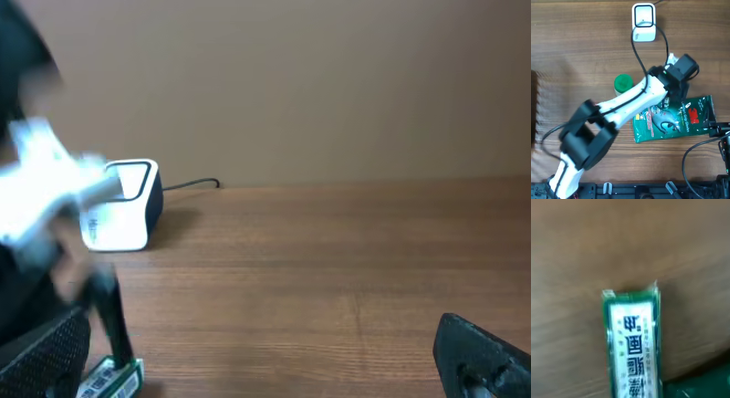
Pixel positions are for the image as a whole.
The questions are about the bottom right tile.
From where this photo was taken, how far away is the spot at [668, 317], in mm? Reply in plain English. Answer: From the lens, the spot at [668, 317] is about 168mm away.
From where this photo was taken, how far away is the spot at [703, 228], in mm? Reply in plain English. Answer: From the lens, the spot at [703, 228] is about 166mm away.
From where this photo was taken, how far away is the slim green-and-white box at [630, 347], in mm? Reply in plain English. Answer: From the lens, the slim green-and-white box at [630, 347] is about 135mm away.
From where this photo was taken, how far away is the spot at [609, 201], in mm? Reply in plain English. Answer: From the lens, the spot at [609, 201] is about 163mm away.
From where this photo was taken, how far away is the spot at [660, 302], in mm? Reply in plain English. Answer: From the lens, the spot at [660, 302] is about 167mm away.
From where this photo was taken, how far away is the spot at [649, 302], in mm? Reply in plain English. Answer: From the lens, the spot at [649, 302] is about 135mm away.
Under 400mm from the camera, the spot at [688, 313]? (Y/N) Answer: Y
